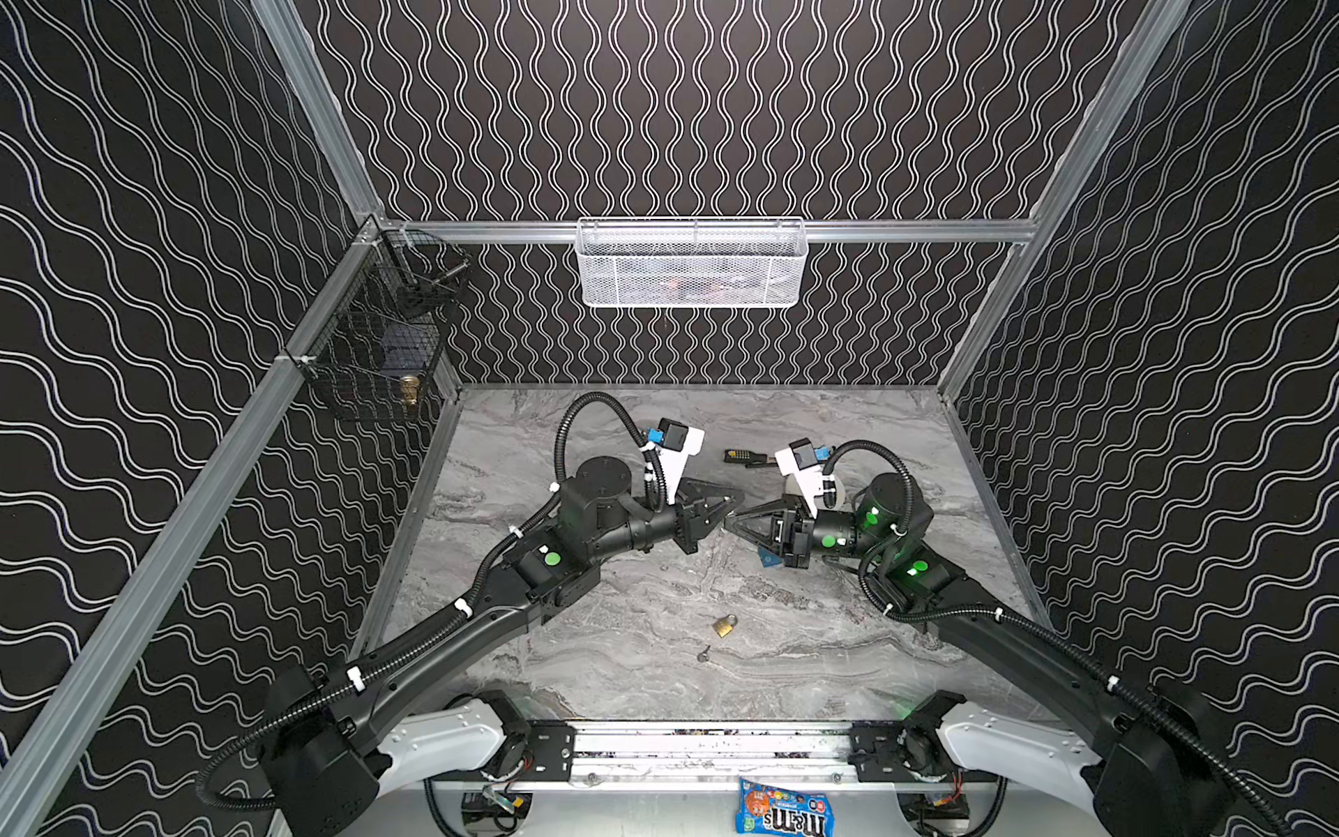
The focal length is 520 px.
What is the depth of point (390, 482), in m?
1.023
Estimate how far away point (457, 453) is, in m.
1.110
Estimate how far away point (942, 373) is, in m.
1.230
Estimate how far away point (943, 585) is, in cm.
56.6
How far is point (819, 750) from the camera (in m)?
0.769
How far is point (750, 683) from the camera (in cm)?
82.6
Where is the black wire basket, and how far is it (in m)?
(376, 343), 0.943 m
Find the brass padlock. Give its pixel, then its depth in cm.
(724, 626), 86.5 cm
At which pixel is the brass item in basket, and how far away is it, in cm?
(410, 383), 82.0 cm
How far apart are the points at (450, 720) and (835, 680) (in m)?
0.567
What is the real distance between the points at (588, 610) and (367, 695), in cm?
48.7
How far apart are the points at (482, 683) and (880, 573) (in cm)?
62.8
